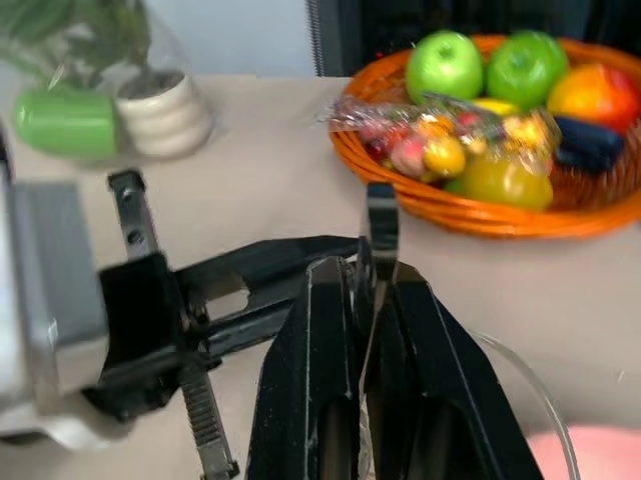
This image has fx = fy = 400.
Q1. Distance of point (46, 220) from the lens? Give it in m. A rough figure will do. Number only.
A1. 0.09

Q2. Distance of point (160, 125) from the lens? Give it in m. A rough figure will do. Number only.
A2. 0.42

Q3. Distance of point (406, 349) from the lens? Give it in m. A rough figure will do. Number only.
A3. 0.07

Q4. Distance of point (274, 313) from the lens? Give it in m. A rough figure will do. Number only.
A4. 0.13

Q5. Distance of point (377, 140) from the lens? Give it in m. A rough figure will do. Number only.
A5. 0.32

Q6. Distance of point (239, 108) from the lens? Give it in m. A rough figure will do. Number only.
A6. 0.51

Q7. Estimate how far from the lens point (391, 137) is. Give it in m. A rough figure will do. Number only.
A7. 0.31

